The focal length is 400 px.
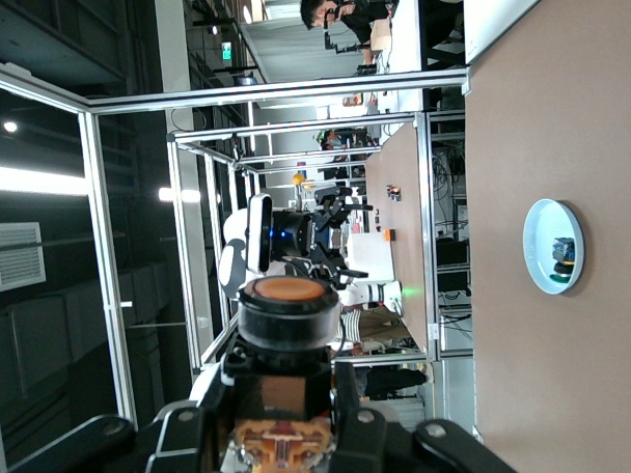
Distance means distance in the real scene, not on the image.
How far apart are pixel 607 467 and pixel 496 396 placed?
0.453 m

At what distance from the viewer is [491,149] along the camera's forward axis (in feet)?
3.444

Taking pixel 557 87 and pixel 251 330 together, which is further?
pixel 557 87

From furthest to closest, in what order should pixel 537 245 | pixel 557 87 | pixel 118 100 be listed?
1. pixel 118 100
2. pixel 537 245
3. pixel 557 87

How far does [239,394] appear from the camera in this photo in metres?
0.136

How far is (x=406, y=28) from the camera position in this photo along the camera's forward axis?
2.007 meters

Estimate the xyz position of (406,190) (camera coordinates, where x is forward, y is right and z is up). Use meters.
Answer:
(2.233, 0.504, 0.256)

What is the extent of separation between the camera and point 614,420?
638 mm

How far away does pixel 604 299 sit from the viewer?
64.7 centimetres

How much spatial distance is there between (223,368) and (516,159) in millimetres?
947

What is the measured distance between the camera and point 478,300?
3.960ft

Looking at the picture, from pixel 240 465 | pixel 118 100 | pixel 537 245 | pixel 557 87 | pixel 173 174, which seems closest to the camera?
pixel 240 465

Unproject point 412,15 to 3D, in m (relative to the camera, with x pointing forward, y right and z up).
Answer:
(1.879, 0.455, 1.040)

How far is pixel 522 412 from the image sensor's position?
959 millimetres

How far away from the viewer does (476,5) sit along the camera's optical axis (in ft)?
3.553

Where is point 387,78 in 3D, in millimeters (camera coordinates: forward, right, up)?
(1186, 213, 468)

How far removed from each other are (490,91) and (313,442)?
1.101 metres

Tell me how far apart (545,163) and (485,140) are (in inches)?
12.45

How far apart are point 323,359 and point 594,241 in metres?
0.697

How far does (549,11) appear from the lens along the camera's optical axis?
0.752 m

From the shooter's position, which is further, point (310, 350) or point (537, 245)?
point (537, 245)

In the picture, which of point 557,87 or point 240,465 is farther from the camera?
point 557,87
